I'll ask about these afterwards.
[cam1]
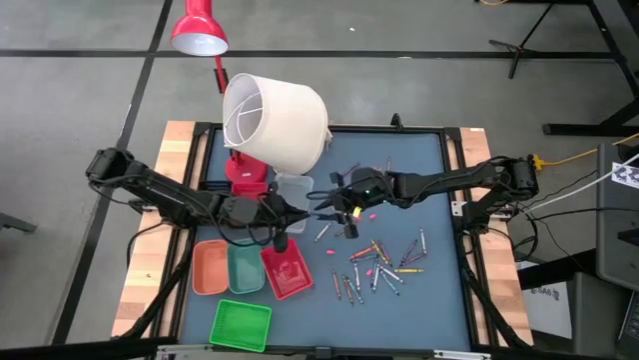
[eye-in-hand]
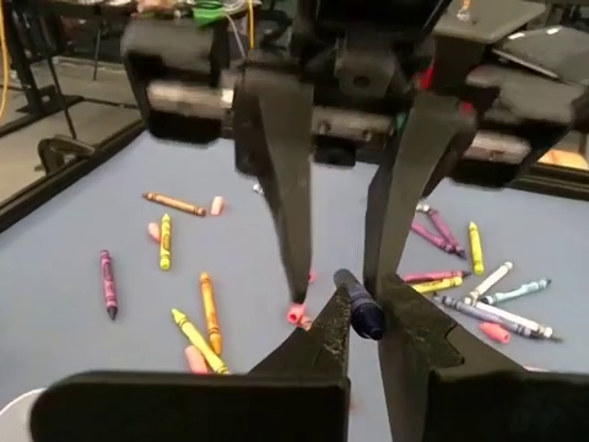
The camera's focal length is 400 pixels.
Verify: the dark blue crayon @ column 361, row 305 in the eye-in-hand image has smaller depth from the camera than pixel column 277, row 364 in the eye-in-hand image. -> nope
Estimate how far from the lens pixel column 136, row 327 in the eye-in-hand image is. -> 13.5 inches
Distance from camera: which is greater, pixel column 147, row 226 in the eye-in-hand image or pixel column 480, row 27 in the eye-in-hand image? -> pixel column 480, row 27 in the eye-in-hand image
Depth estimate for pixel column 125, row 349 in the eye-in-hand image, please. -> 12.8 inches
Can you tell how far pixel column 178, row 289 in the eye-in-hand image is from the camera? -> 15.0 inches
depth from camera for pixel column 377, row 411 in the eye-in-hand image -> 11.3 inches
